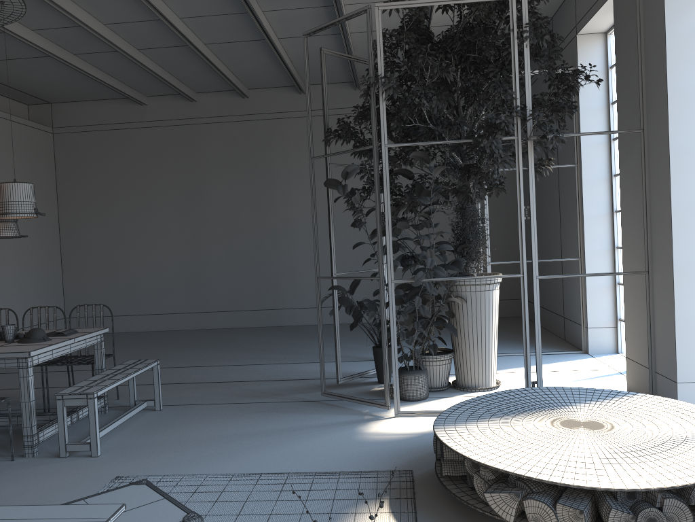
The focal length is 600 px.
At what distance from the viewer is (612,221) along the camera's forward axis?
23.3 feet

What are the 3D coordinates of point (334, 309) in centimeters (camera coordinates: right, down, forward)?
(-13, 49, 603)

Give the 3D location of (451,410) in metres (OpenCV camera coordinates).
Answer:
(0.67, 0.96, 3.87)

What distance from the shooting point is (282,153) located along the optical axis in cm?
1091

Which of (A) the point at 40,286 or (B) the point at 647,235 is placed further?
(A) the point at 40,286

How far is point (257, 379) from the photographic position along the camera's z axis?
6.70m

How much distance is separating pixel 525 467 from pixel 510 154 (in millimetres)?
2744

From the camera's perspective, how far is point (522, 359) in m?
7.04

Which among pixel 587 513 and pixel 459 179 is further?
pixel 459 179

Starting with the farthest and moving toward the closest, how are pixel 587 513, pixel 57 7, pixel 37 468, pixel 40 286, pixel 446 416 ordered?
pixel 40 286, pixel 57 7, pixel 37 468, pixel 446 416, pixel 587 513

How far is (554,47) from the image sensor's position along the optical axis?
5035 mm

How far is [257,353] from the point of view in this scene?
8319 millimetres

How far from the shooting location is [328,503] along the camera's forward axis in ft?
11.2

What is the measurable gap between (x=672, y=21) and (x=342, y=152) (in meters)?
2.69

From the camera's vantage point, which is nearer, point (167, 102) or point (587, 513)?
point (587, 513)

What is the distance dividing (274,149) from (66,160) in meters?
3.93

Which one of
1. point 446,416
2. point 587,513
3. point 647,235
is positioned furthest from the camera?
point 647,235

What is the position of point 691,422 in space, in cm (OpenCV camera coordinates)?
(194, 91, 338)

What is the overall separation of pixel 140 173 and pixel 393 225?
6921 millimetres

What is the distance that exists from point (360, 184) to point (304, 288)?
7.00ft

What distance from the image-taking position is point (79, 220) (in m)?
11.2

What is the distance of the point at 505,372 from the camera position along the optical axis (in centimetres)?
643

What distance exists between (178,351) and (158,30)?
4.43m
